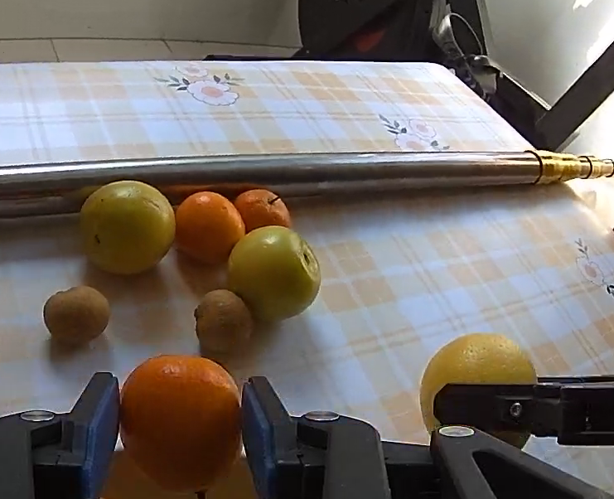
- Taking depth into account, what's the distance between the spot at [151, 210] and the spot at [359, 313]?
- About 131mm
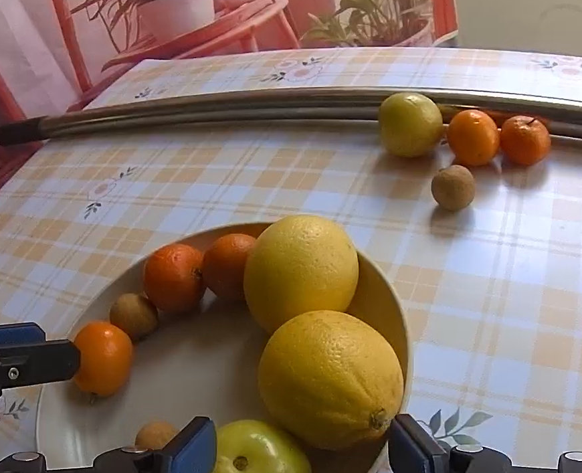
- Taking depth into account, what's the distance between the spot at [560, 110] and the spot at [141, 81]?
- About 522mm
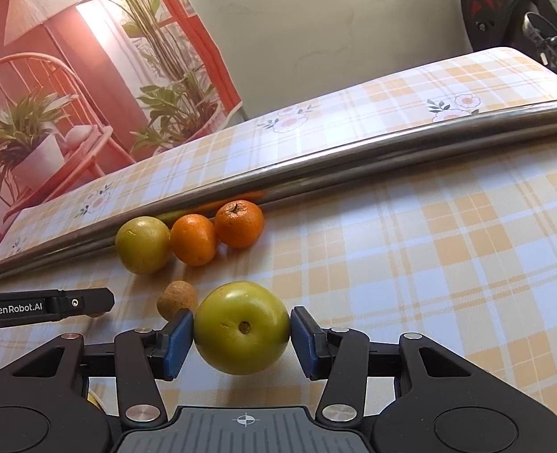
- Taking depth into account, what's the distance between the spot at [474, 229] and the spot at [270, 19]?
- About 1210mm
